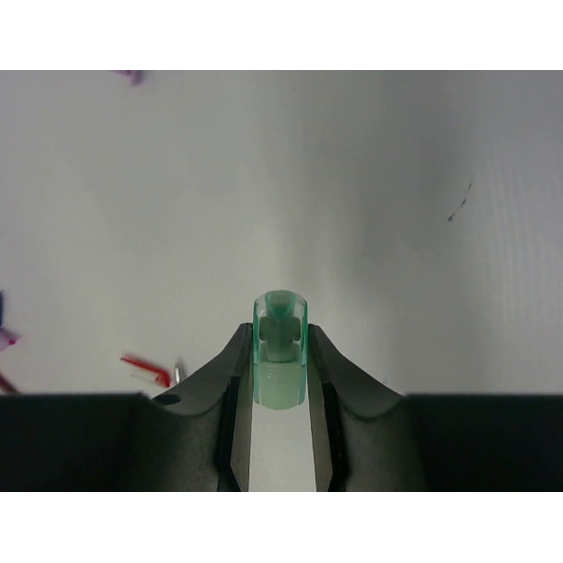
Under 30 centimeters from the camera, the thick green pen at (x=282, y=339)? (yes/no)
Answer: yes
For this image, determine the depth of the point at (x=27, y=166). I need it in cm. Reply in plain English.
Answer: Maybe 27.2 centimeters.
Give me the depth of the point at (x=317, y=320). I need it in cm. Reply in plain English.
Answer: 24.8 centimeters or so.
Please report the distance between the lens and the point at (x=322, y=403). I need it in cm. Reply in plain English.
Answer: Close to 8.2 centimeters.
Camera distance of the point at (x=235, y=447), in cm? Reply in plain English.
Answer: Roughly 8.1 centimeters.
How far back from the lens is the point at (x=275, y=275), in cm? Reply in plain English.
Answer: It's 24.4 centimeters away.
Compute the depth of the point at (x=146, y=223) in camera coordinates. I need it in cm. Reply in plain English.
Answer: The point at (x=146, y=223) sits about 25.9 centimeters away.
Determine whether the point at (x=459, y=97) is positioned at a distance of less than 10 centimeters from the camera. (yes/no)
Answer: no
